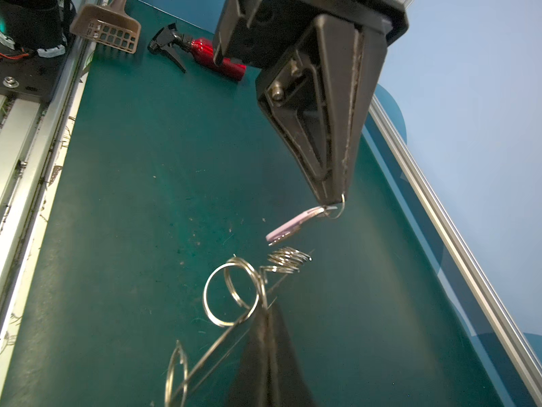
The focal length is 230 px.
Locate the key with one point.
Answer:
[284,229]

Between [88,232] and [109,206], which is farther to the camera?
[109,206]

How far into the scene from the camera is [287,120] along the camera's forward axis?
0.135 m

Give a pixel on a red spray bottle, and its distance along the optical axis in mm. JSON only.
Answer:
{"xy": [202, 50], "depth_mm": 444}

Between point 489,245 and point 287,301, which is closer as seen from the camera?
point 287,301

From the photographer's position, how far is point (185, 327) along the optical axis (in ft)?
0.816

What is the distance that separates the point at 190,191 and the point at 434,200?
1.770 feet

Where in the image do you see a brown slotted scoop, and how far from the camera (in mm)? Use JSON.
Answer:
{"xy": [108, 28], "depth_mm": 376}

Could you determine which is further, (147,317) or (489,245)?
(489,245)

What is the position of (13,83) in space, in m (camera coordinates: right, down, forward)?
(-0.308, -0.134, 0.250)

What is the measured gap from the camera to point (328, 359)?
0.320 meters

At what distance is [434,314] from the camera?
0.485m

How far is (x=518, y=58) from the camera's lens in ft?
1.516

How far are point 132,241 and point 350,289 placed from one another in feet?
1.103

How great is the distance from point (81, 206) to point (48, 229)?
0.111 feet

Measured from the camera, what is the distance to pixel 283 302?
12.70 inches

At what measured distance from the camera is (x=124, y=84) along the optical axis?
34.5 centimetres

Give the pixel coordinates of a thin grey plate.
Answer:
(217, 348)

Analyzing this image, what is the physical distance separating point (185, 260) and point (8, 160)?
211mm

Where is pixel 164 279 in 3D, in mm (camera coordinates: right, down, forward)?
(-120, 79, 258)

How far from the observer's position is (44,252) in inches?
8.45

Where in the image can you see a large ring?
(230, 296)
